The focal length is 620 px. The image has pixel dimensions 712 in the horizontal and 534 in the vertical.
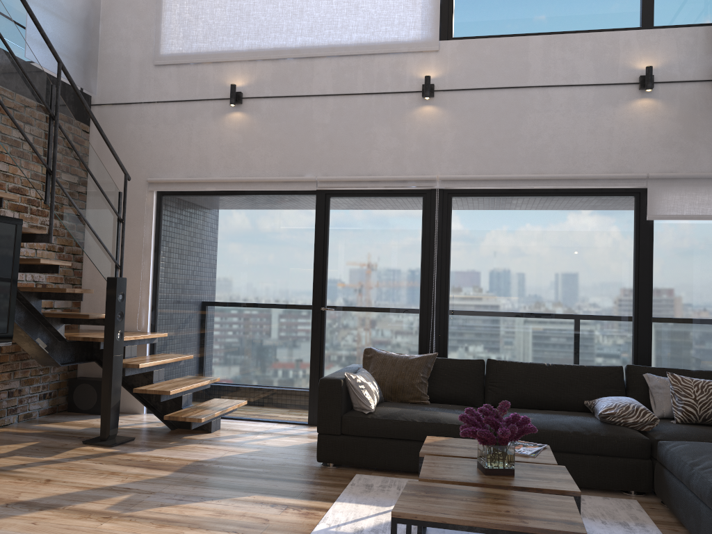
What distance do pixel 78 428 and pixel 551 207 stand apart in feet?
13.8

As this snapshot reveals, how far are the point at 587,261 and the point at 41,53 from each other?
4.79 m

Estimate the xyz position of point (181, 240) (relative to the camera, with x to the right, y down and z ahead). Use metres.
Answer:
(-1.61, -0.33, 5.67)

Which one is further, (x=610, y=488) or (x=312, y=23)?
(x=312, y=23)

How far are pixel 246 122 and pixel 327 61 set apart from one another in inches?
35.1

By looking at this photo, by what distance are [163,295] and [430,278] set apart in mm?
2455

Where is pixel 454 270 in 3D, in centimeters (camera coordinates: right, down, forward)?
(82, -5, 516)

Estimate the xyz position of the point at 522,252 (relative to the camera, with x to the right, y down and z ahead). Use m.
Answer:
(1.37, -0.20, 5.06)

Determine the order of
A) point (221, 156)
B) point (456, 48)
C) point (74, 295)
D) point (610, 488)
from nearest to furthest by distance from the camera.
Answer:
point (610, 488)
point (74, 295)
point (456, 48)
point (221, 156)

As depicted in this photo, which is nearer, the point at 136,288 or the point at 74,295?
the point at 74,295

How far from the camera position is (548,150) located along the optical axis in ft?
16.3

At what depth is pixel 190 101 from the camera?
5.64m

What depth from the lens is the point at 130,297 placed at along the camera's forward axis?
568 centimetres

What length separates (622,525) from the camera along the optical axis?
3.10 meters

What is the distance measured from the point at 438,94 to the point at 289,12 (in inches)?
61.1

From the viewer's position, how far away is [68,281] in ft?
18.4

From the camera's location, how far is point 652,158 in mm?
4804

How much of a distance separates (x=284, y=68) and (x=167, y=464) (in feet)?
11.3

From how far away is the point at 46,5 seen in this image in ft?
16.9

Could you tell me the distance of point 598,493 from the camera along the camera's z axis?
3645 mm

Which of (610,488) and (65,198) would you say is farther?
(65,198)

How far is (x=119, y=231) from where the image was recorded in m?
4.69

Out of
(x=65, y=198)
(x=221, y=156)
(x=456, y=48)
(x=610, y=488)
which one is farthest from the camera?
(x=221, y=156)
